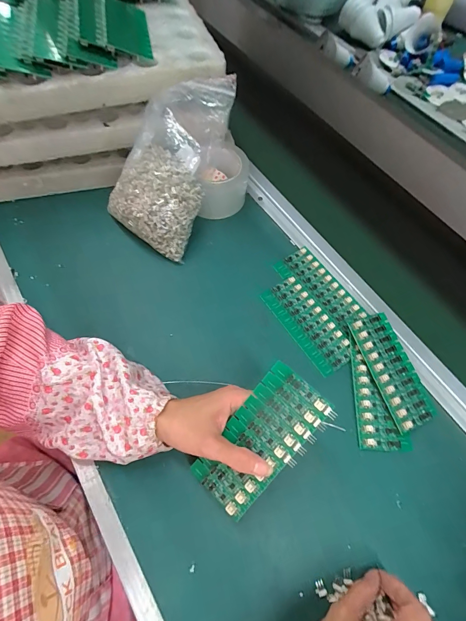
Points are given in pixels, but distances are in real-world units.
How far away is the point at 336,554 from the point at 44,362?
34.1 cm

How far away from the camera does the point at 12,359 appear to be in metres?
0.293

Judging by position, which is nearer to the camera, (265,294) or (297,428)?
(297,428)

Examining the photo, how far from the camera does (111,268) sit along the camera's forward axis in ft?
1.475

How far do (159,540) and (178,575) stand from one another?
0.034 meters

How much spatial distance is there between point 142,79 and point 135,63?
1.13 inches

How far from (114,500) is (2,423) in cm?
13.4

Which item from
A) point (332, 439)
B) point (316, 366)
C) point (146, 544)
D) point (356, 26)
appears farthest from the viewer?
point (356, 26)

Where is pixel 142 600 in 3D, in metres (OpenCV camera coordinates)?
(-0.083, 0.263, 0.276)

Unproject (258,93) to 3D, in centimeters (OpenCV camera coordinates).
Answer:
(4.1, -35.0, 49.0)

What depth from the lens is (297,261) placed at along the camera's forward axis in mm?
450

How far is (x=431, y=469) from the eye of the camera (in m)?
0.339

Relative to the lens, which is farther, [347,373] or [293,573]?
[347,373]

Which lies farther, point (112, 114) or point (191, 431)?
point (112, 114)

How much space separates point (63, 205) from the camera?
47.9cm

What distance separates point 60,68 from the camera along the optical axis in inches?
14.62

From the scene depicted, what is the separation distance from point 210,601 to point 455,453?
302 millimetres

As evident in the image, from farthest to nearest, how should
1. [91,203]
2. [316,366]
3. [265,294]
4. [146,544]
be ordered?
[91,203]
[265,294]
[316,366]
[146,544]

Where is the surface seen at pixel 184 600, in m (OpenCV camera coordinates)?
(-0.045, 0.265, 0.278)

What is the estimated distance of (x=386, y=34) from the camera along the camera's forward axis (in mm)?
721

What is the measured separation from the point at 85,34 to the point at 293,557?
646 mm

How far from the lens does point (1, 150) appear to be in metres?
0.409

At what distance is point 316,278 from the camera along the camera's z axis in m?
0.439
